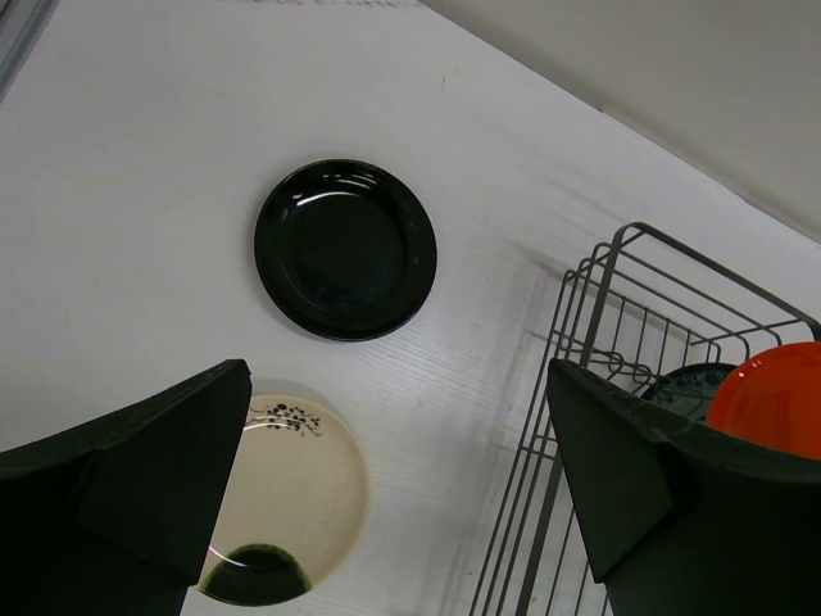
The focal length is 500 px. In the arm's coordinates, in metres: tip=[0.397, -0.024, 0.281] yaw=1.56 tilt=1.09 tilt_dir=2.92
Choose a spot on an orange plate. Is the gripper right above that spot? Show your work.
Orange plate: at (765, 404)
Spot straight below the gripper: (287, 386)
Gap right in the picture ≈ 0.356 m
Gap up in the picture ≈ -0.019 m
Picture right, in the arm's axes = (cos(yaw), sin(yaw)) = (cos(1.56), sin(1.56)) = (0.011, 1.000)
Picture up, in the arm's axes = (-sin(yaw), cos(yaw)) = (-1.000, 0.011)
Move = gap right · picture right + gap up · picture up = 0.356 · (0.011, 1.000) + (-0.019) · (-1.000, 0.011) = (0.023, 0.356) m
New position = tip + move = (0.397, -0.024) + (0.023, 0.356) = (0.420, 0.332) m
Distance to move = √(0.023² + 0.356²) = 0.357 m
Lined up (within 0.02 m)? 0.357 ≥ 0.02, so no
